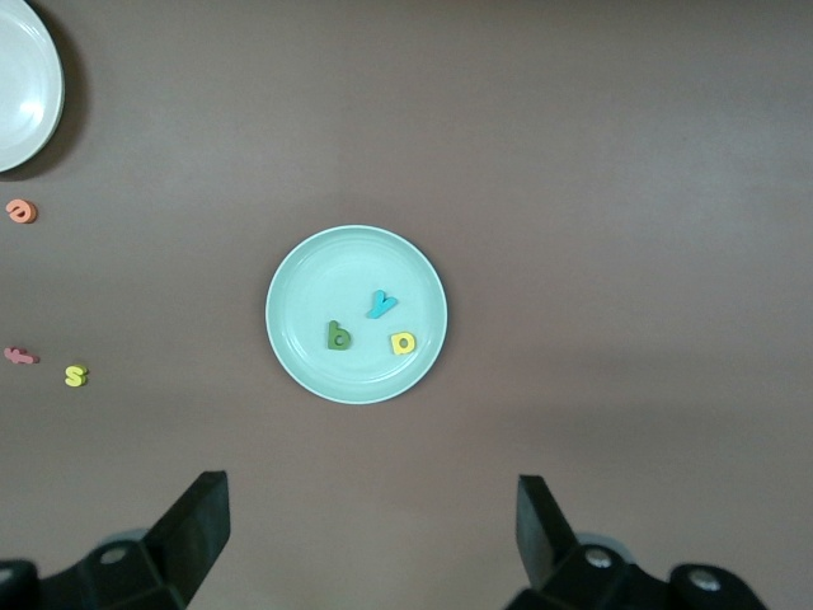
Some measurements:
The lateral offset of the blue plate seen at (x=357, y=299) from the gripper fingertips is 44 millimetres to the left.
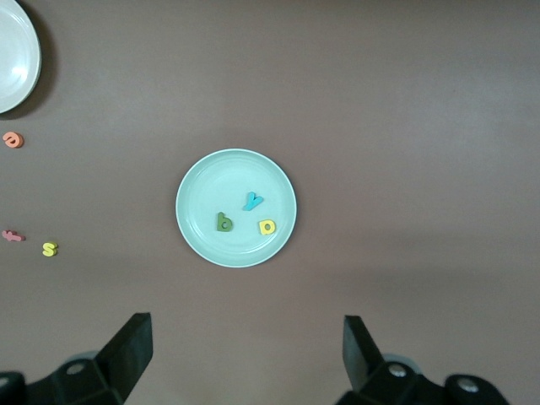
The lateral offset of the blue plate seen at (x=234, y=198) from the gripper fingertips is 48 millimetres to the left.
